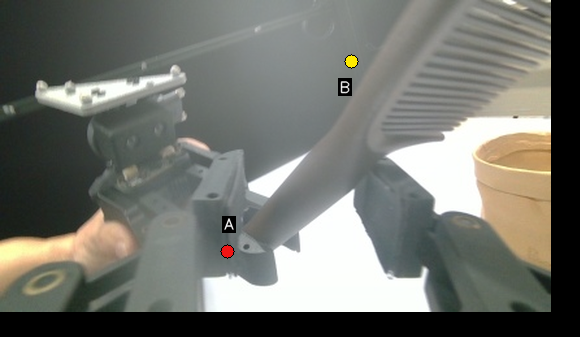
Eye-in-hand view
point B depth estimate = 5.1 ft
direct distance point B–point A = 5.3 ft
